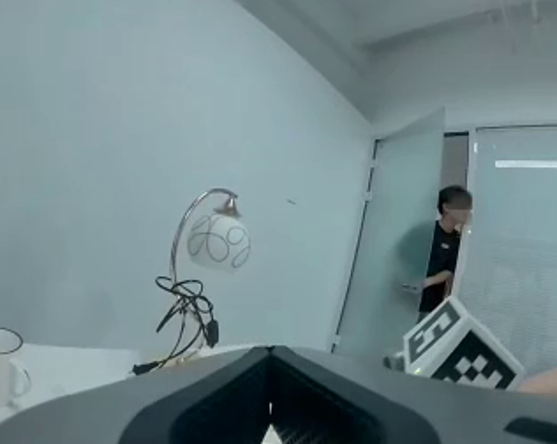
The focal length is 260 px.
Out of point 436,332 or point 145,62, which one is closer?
point 436,332

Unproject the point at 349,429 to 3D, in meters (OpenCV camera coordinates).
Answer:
(0.020, 0.058, 0.063)

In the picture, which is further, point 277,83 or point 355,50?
point 355,50

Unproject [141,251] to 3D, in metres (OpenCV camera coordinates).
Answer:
(-0.672, 0.145, 1.218)

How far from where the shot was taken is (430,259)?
6.439 ft

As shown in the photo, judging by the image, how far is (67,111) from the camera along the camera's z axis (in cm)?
92.8

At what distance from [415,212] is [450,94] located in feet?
3.75

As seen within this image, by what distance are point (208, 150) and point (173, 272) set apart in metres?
1.11

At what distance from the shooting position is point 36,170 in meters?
0.87

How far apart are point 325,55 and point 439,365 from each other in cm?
269.9

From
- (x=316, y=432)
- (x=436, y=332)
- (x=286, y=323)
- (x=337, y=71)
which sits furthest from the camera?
(x=337, y=71)

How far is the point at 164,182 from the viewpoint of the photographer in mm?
1271

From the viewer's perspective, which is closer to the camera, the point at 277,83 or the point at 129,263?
the point at 129,263

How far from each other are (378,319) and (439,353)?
2.28 m

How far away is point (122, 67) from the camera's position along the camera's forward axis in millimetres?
1056

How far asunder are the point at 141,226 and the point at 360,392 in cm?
133.2

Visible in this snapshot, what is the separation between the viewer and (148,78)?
1.15 meters

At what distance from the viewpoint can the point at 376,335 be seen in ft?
7.00

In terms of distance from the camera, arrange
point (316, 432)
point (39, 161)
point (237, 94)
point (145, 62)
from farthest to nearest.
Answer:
point (237, 94)
point (145, 62)
point (39, 161)
point (316, 432)

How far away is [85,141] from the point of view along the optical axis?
99.8 cm

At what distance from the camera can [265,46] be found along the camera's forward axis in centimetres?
161.0

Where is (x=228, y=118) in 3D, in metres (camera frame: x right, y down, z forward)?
(-0.291, -0.605, 1.481)

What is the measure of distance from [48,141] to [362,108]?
273.7 centimetres
